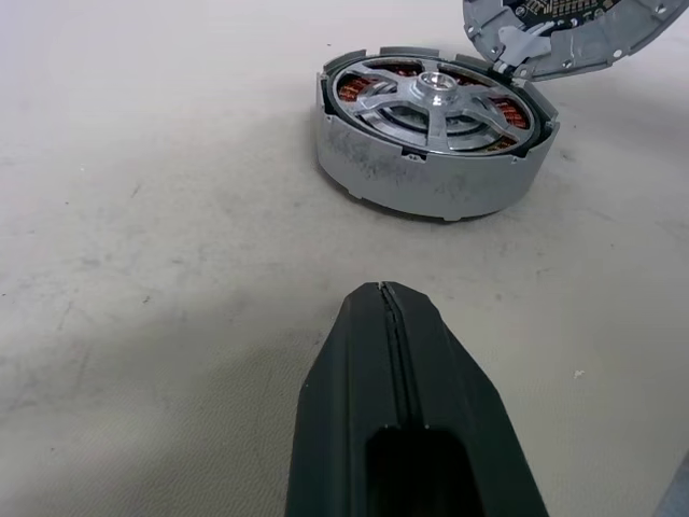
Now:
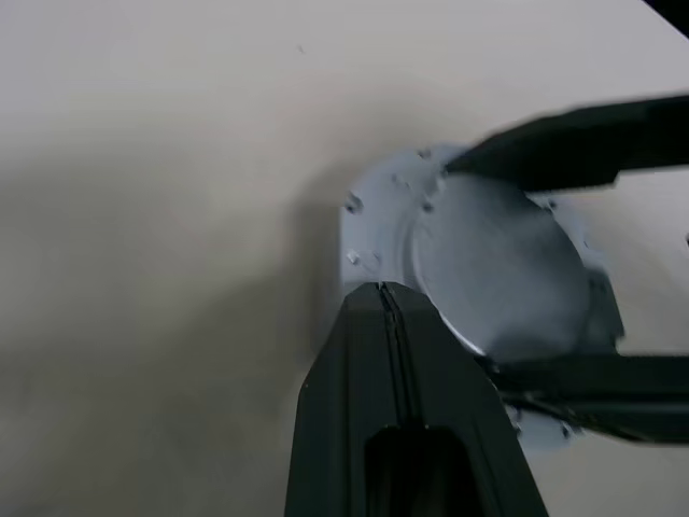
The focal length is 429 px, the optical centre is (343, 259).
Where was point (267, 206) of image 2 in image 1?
[296, 109]
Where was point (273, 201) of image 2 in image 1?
[300, 107]
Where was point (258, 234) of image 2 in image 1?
[289, 122]
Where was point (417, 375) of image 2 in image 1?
on the gripper
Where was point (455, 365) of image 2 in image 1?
on the gripper
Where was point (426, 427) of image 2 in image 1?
on the gripper
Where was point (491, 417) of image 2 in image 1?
on the gripper
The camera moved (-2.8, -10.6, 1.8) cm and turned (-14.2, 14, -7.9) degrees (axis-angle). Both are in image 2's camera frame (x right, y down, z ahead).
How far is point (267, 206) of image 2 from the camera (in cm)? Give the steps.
In image 1: (296, 109)
Lens distortion: small
With the camera's turn undone = (296, 109) rotated by (14.2, -14, 7.9) degrees = (204, -53)
Parallax in y = -53 - 206 = -259 px
Pixels from centre = -53 - 259 = -312 px
Depth = (focal length * move down - pixels from centre * move ahead) / parallax = (429 * (-10.6) - (-312) * 1.8) / (-259) = (-4547.4 - (-561.6)) / (-259) = -3985.8 / (-259) = 15.4 cm
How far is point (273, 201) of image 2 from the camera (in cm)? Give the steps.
In image 1: (300, 107)
Lens distortion: small
With the camera's turn undone = (300, 107) rotated by (14.2, -14, 7.9) degrees = (209, -54)
Parallax in y = -54 - 201 = -255 px
Pixels from centre = -54 - 259 = -313 px
Depth = (focal length * move down - pixels from centre * move ahead) / parallax = (429 * (-10.6) - (-313) * 1.8) / (-255) = (-4547.4 - (-563.4)) / (-255) = -3984 / (-255) = 15.6 cm
